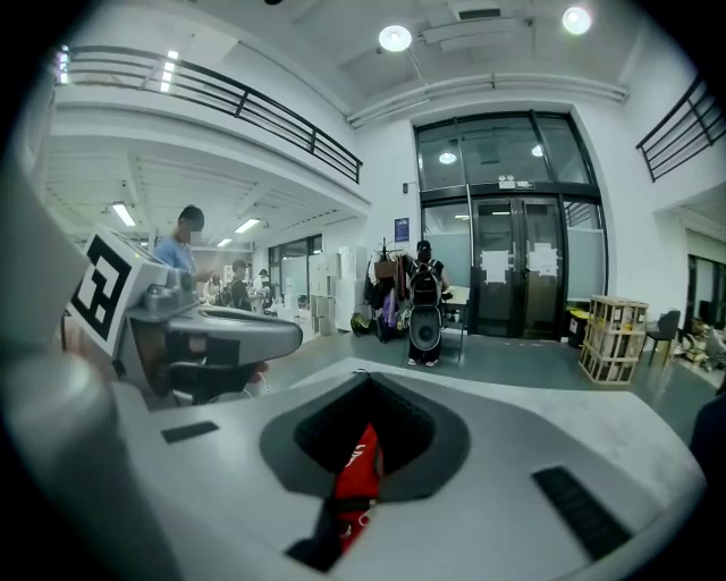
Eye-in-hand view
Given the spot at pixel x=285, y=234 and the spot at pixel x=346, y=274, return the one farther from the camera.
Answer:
spot at pixel x=285, y=234
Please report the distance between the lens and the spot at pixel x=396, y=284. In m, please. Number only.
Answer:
2.73
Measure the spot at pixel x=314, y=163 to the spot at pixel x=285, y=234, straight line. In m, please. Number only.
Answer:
3.34
